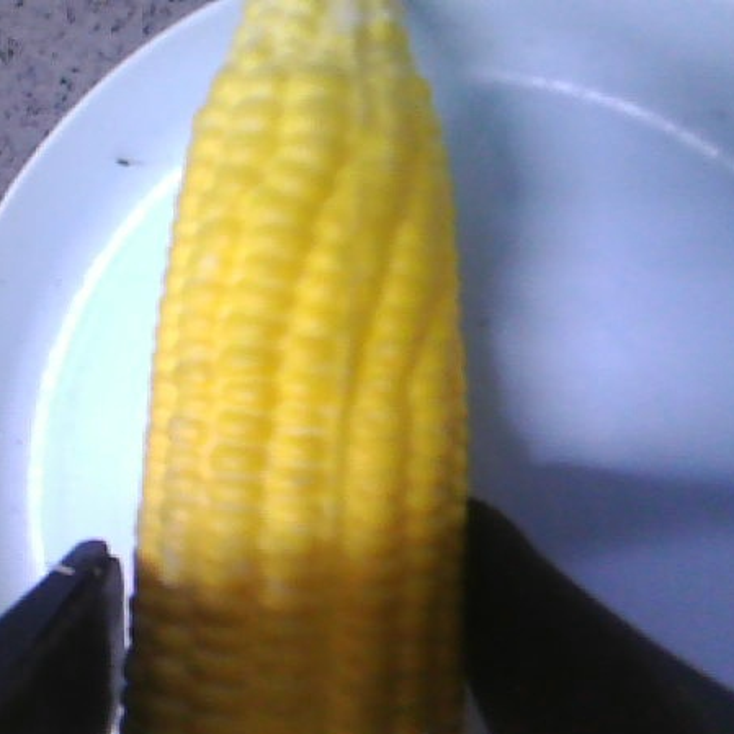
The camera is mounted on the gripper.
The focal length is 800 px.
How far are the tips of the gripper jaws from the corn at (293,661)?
2.0 cm
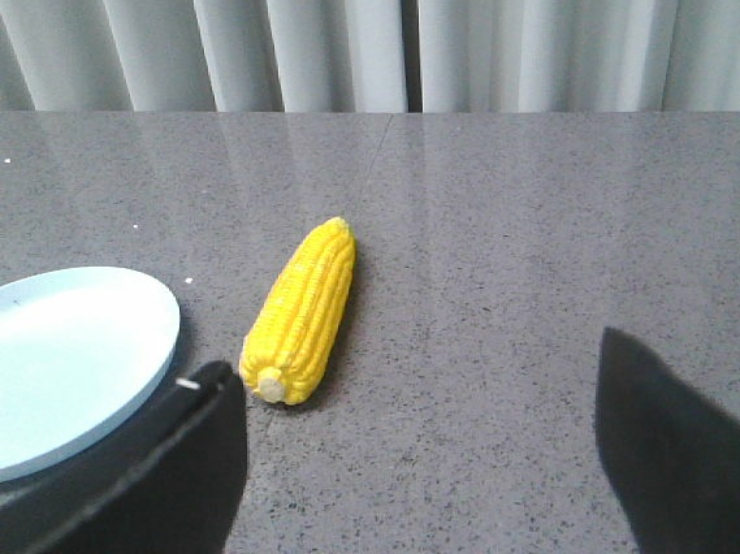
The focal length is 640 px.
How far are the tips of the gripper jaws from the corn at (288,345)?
26.1 cm
